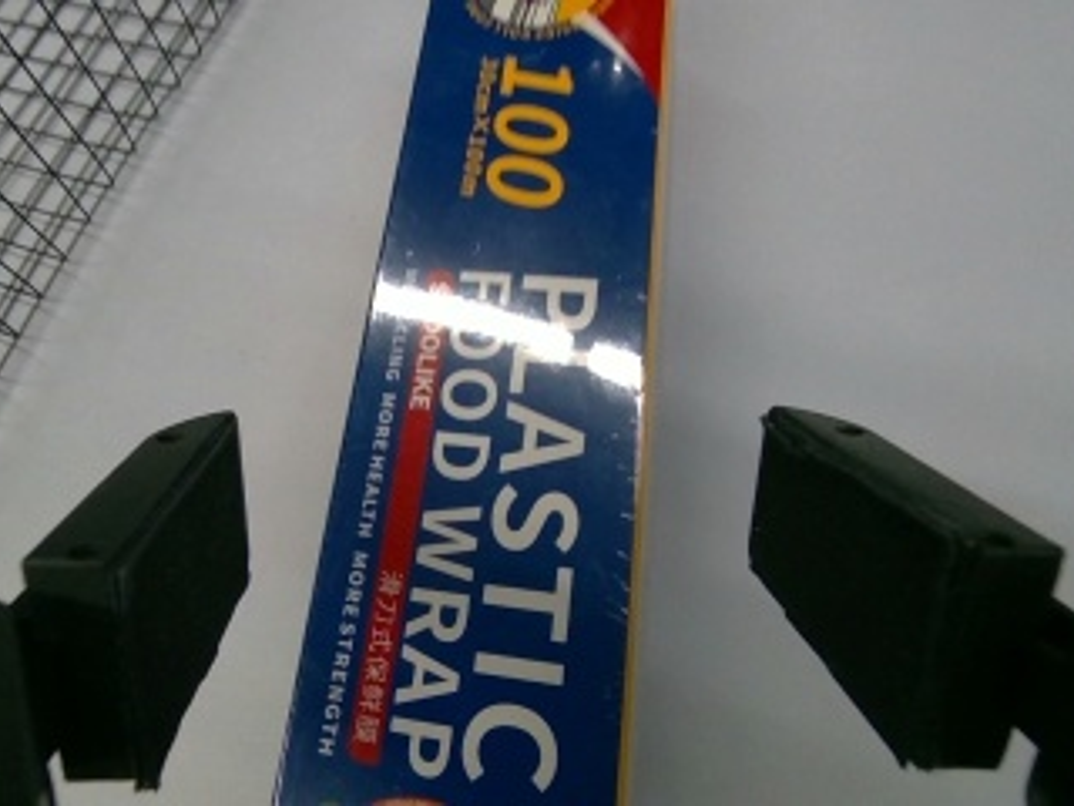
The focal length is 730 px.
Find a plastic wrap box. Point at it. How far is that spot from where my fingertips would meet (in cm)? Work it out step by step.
Where the fingertips would meet: pixel (495, 459), depth ≈ 11.2 cm
Plastic wrap box: pixel (508, 441), depth ≈ 12.4 cm
Ahead = object depth − fingertip depth = 12.4 − 11.2 = 1.2 cm
Right of the fingertips ≈ 0.3 cm
Down from the fingertips ≈ -0.2 cm
Distance = √(ahead² + right² + down²) = √(1.2² + 0.3² + (-0.2)²) = 1.3 cm
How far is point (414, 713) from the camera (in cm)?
11.1
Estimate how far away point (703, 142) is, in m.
0.201
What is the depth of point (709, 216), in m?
0.193
